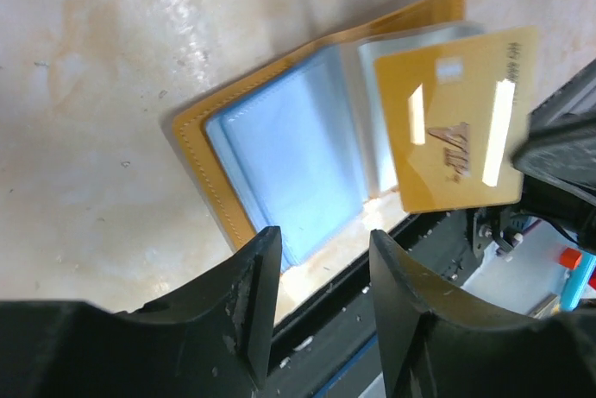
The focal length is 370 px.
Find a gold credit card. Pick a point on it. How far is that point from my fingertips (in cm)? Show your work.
Where the fingertips would meet: at (322, 239), depth ≈ 14.9 cm
Gold credit card: at (457, 85), depth ≈ 13.5 cm
Forward = object depth - fingertip depth = 13.5 - 14.9 = -1.4 cm
Right of the fingertips ≈ 4.9 cm
Down from the fingertips ≈ -5.8 cm
Straight-line distance = √(forward² + right² + down²) = √((-1.4)² + 4.9² + (-5.8)²) = 7.7 cm
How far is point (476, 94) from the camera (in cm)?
13.6
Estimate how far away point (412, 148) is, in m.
0.157
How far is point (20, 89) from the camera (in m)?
0.108
